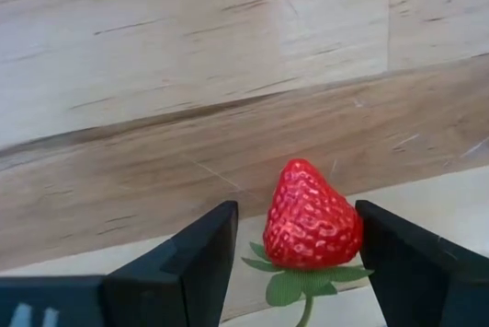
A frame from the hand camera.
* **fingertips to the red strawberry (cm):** 2.3
